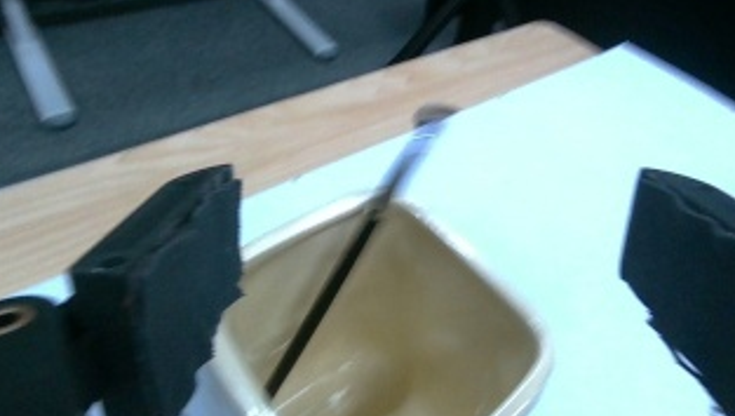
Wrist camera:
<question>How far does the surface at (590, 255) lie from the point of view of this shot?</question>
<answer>~32 centimeters</answer>
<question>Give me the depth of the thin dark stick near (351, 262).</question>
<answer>~19 centimeters</answer>
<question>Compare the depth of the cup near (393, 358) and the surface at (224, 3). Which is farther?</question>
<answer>the surface at (224, 3)</answer>
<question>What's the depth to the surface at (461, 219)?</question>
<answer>~32 centimeters</answer>
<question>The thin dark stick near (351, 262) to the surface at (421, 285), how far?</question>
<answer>~3 centimeters</answer>
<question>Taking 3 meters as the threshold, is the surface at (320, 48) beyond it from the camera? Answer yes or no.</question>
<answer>no</answer>
